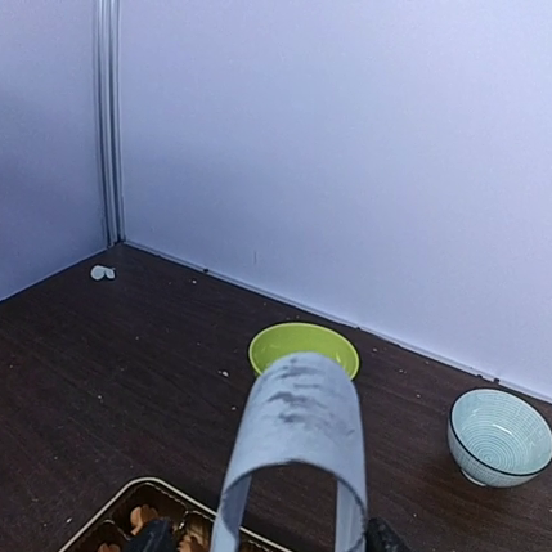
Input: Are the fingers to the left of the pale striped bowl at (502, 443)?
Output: yes
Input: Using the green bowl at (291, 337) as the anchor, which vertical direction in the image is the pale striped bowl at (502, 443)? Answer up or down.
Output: down
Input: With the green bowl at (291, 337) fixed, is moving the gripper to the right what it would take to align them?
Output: yes
